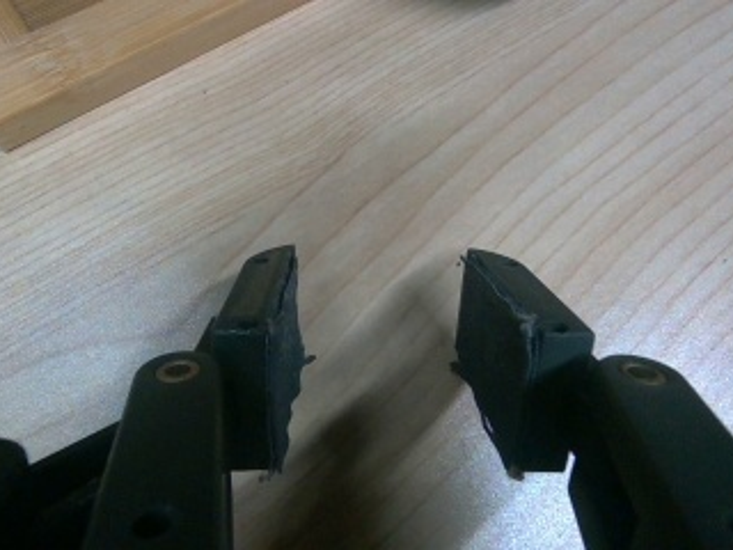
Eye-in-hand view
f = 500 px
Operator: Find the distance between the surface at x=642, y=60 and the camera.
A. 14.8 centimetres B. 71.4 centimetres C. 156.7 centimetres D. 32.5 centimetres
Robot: A
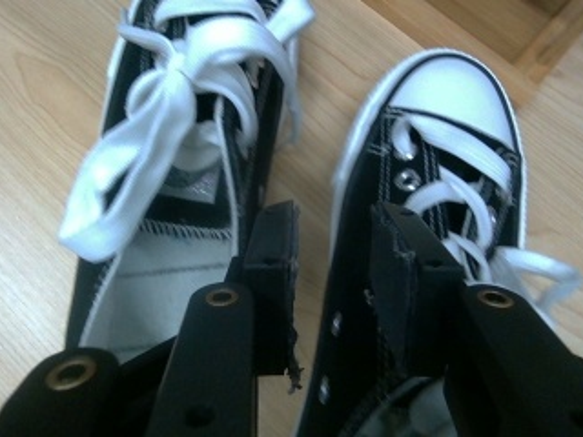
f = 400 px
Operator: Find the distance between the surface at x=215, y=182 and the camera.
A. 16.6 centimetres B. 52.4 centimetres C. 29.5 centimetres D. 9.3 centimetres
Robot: A
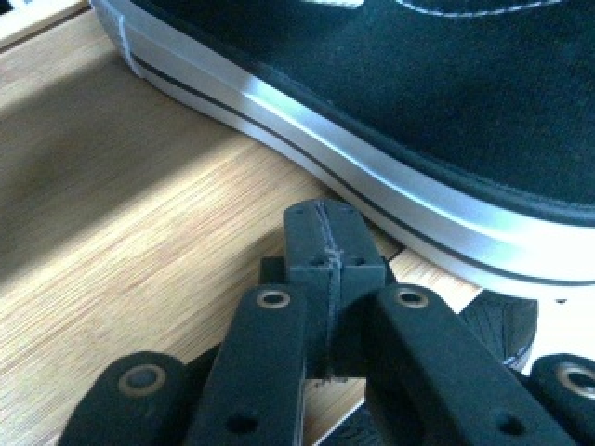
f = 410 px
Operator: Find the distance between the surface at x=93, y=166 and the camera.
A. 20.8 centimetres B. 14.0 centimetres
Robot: B
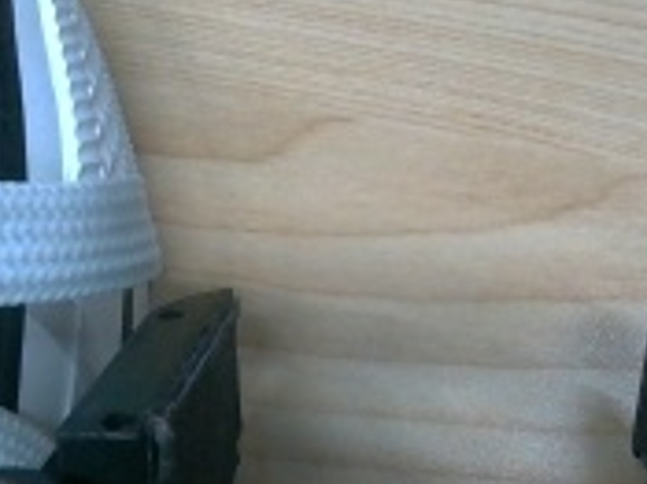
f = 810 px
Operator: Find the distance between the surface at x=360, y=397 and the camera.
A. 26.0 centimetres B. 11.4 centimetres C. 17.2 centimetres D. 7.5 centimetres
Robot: B
